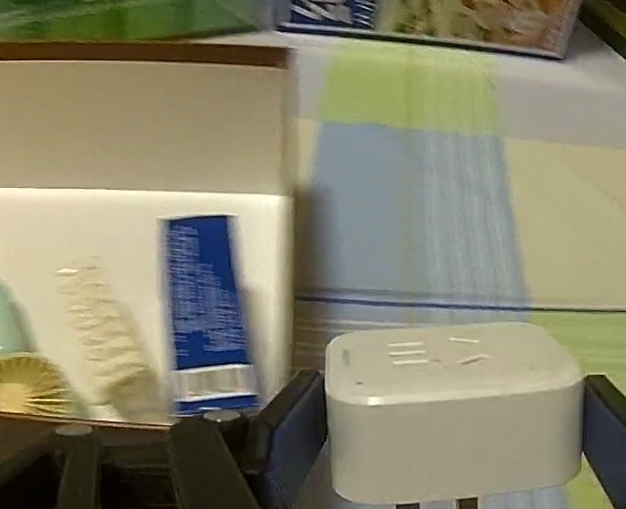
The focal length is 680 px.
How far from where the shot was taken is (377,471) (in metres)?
0.133

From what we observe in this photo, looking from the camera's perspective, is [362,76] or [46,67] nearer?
[46,67]

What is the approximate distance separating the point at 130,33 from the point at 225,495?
0.557 meters

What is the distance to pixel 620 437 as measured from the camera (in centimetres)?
10.7

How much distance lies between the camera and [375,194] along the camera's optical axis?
1.564 ft

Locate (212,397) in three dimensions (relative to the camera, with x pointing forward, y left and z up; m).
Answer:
(0.287, 0.045, -0.061)

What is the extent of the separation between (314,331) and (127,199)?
16.4 cm

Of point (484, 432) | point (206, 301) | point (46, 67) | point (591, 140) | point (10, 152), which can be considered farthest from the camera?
point (591, 140)

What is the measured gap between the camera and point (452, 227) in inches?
18.00

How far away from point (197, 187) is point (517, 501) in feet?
0.936

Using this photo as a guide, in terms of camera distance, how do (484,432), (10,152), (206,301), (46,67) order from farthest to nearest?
(10,152)
(46,67)
(206,301)
(484,432)

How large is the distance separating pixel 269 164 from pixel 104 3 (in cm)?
23.6

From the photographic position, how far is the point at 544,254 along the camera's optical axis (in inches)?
17.48

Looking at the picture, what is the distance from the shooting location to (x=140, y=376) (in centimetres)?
31.6

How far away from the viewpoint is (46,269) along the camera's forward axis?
1.353 feet

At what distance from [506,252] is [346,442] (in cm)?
33.7

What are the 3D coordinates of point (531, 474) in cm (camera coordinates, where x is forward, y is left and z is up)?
(13.0, -4.3, -4.6)

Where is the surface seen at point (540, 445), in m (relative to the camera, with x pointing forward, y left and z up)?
(0.128, -0.045, -0.039)

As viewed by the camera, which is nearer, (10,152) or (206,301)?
(206,301)

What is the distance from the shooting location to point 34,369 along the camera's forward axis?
0.326 meters

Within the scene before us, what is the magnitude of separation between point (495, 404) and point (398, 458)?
0.022 meters

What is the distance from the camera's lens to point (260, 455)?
0.108m

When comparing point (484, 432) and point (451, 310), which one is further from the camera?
point (451, 310)
